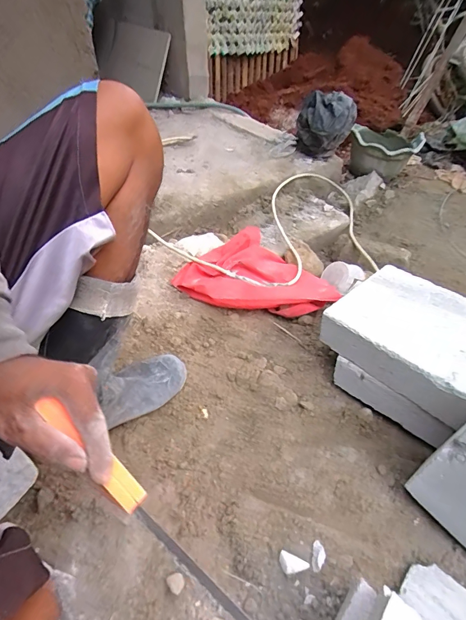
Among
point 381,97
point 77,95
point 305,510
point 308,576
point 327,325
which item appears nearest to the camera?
point 77,95

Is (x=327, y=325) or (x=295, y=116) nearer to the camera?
(x=327, y=325)

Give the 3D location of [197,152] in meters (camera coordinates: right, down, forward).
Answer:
(-0.131, -0.580, 1.381)

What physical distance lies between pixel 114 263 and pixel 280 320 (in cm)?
43.1

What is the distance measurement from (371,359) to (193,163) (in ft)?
3.34

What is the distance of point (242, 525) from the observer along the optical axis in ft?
1.65

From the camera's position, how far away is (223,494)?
0.55 meters

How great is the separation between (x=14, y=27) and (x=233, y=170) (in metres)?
0.72

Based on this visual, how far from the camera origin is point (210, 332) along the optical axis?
789 millimetres

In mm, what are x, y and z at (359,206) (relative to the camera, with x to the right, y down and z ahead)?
(423, -347, 1258)

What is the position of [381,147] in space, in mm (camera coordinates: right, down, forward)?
(490, -536, 1236)

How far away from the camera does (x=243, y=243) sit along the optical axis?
91.7 centimetres

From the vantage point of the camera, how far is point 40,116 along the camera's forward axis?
41.7 centimetres

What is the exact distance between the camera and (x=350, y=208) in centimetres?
124.9

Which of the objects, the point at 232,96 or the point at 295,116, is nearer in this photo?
the point at 295,116

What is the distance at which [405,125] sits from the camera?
5.149 feet

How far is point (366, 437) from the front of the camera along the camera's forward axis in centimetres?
62.9

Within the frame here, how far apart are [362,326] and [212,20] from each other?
1.90m

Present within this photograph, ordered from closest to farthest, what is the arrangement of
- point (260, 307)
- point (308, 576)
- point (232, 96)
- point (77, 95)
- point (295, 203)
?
1. point (77, 95)
2. point (308, 576)
3. point (260, 307)
4. point (295, 203)
5. point (232, 96)

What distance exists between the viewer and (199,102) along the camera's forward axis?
1.69 m

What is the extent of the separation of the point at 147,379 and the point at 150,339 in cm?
13.6

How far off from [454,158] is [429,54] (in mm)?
765

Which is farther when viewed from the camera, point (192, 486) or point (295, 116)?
point (295, 116)
